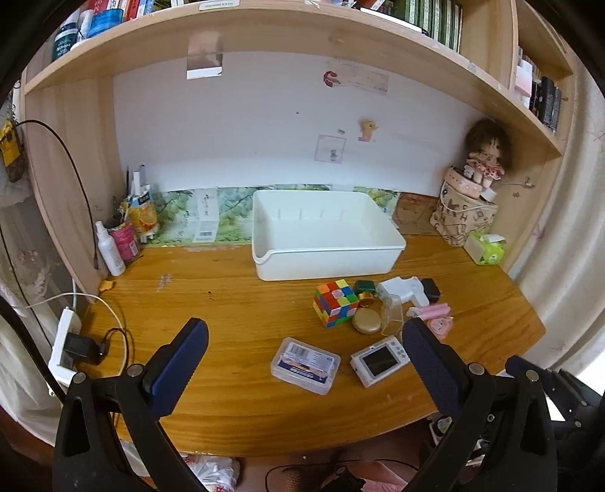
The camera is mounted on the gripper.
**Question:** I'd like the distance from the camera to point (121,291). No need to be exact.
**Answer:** 0.38 m

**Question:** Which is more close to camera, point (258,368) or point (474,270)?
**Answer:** Point (258,368)

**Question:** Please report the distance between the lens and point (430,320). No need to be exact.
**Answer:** 0.39 m

